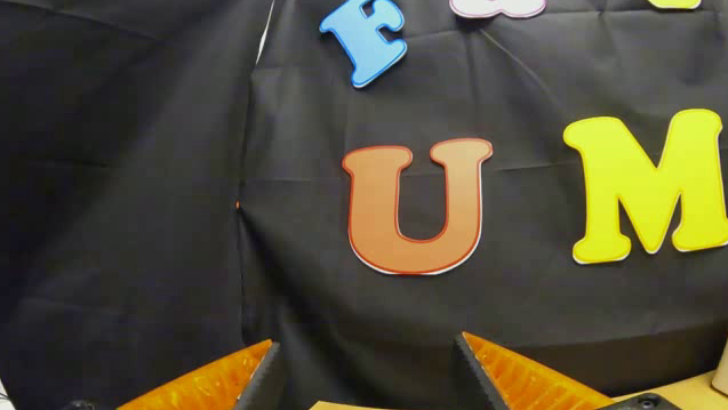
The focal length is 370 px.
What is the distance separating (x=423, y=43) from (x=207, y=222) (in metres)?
0.681

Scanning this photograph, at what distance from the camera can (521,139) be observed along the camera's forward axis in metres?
0.636

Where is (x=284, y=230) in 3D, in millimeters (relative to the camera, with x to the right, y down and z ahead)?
(-174, 63, 777)

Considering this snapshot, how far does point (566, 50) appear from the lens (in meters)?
0.590

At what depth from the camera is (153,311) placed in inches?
25.62

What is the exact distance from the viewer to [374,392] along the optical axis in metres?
0.692

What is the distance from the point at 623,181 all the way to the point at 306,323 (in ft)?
2.352

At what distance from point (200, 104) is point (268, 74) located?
0.211 metres

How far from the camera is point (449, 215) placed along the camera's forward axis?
2.218 ft

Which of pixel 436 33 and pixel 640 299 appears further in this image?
pixel 436 33

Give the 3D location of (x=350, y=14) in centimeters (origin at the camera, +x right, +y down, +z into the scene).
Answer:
(-4.0, -58.0, 85.2)

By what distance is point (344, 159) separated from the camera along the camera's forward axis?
78.8cm

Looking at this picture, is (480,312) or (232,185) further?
(232,185)

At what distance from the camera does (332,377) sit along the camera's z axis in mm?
736

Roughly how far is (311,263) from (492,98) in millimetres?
536

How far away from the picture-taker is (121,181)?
25.32 inches

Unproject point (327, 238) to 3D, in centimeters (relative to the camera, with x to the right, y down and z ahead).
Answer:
(-7.6, 7.9, 75.3)

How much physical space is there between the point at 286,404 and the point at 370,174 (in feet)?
2.154

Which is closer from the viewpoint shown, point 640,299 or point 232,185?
point 640,299

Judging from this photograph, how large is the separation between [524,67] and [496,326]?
0.575 meters

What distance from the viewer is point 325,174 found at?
2.603 feet
